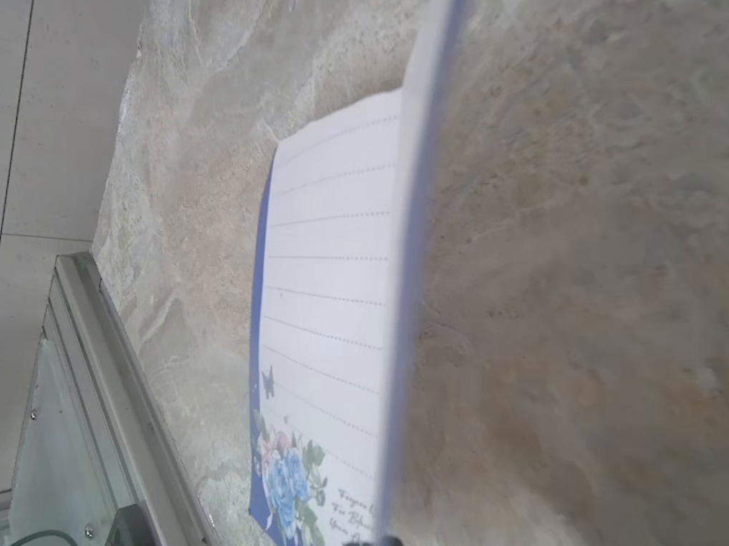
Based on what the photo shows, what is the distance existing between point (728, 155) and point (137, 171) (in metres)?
0.289

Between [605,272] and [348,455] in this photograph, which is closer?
[605,272]

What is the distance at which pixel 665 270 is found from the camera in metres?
0.096

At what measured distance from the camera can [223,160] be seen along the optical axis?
220 millimetres

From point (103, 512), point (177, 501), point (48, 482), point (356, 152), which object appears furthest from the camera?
point (48, 482)

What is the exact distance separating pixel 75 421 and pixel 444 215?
1.040 ft

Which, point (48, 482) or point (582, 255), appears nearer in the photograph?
point (582, 255)

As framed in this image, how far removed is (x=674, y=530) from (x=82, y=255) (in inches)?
17.28

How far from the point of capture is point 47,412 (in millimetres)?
391

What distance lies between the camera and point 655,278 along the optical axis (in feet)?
0.319

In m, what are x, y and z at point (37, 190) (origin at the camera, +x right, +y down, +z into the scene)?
(-0.248, -0.058, 0.369)

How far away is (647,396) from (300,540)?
0.430 feet

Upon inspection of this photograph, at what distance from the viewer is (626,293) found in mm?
101

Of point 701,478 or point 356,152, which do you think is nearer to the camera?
point 701,478

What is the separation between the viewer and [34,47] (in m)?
0.321

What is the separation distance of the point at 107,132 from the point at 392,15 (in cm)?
30.5

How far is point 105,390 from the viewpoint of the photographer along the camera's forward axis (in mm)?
308

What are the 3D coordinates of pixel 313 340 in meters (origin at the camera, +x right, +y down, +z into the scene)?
(-0.018, 0.023, 0.169)

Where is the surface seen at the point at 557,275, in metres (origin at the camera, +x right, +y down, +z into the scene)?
(0.044, 0.001, 0.111)

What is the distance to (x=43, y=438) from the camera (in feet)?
1.305

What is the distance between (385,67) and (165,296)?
0.577 feet

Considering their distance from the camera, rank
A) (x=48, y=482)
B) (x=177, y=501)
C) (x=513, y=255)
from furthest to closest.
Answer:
(x=48, y=482) → (x=177, y=501) → (x=513, y=255)

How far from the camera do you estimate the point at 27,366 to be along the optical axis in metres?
0.445
